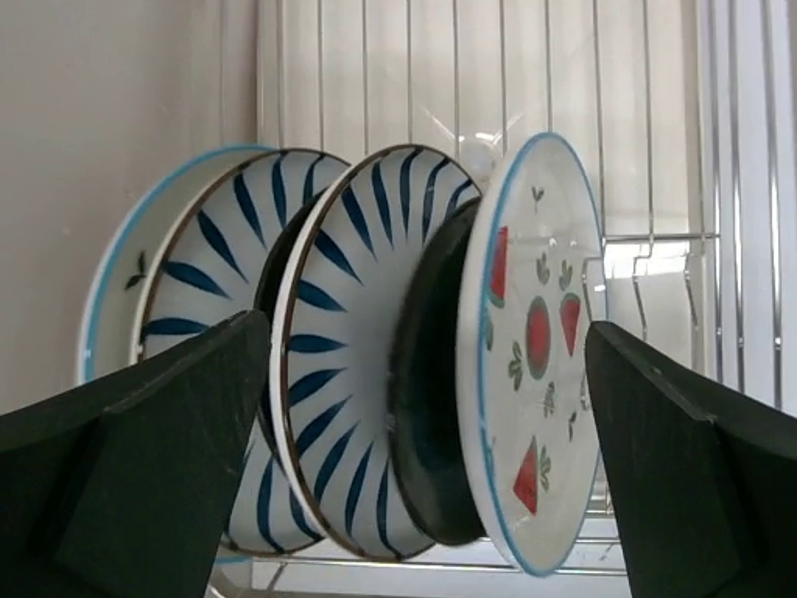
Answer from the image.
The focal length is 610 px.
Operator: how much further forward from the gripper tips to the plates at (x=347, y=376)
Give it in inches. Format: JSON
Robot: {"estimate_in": 2.0}
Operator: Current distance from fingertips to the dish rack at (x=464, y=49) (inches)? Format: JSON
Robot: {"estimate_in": 12.3}
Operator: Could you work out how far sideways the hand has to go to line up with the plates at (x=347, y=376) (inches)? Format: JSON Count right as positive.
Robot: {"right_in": -1.5}
